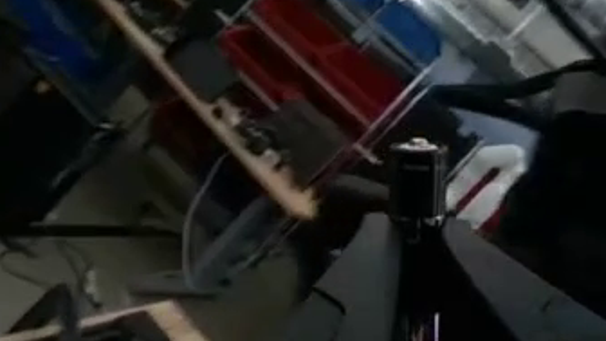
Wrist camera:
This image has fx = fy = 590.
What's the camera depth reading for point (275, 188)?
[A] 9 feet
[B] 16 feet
[A]
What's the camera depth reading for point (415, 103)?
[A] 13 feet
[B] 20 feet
[A]
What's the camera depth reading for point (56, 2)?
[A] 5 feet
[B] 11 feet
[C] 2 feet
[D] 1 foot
[B]
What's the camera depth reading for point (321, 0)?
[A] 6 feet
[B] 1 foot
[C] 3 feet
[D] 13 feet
[D]
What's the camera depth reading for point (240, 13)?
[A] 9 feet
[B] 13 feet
[B]
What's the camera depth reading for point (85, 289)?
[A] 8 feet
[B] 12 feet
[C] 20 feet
[A]
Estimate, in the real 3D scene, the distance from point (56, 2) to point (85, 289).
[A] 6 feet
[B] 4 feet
[A]
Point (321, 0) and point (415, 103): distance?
3 feet
